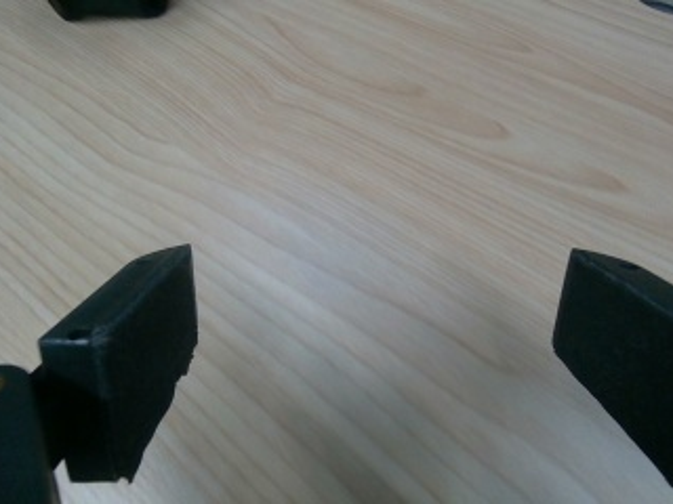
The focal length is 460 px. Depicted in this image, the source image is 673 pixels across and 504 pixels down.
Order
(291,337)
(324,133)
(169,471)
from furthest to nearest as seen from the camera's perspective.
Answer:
(324,133)
(291,337)
(169,471)

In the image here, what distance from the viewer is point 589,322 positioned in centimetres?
8.6

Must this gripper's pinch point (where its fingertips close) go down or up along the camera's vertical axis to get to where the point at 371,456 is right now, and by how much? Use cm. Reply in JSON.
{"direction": "down", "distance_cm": 5.0}

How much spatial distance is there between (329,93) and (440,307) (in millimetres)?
114

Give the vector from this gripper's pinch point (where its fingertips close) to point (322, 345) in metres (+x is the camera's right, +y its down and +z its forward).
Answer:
(-0.011, 0.023, 0.030)

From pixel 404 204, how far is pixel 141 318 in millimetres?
119

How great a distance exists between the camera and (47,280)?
15.3 centimetres

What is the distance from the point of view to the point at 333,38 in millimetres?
232

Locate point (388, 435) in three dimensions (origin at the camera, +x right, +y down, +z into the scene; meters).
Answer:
(0.014, 0.052, 0.128)

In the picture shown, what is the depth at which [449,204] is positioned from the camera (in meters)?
0.174

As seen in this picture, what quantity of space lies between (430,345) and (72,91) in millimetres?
193

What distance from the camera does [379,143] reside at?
191mm

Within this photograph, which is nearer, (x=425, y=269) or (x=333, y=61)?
(x=425, y=269)

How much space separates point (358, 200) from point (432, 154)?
1.56 inches

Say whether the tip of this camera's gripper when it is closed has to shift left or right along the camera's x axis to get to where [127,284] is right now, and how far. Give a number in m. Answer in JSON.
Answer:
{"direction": "left", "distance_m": 0.043}

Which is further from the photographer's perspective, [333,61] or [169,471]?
[333,61]

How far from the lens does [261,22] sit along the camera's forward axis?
24.0 centimetres

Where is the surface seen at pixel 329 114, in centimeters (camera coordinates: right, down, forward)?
(-0.3, -6.0, 20.0)

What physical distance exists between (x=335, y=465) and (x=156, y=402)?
0.208 ft

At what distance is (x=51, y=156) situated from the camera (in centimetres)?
18.4

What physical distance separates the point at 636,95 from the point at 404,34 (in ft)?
0.370

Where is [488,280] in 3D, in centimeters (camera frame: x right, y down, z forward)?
(5.2, 1.0, 15.6)

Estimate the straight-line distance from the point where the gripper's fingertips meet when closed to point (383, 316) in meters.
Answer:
0.039

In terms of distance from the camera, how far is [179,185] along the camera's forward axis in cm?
17.7

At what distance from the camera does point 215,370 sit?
13.7 cm

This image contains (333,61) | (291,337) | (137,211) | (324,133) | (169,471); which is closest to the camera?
(169,471)
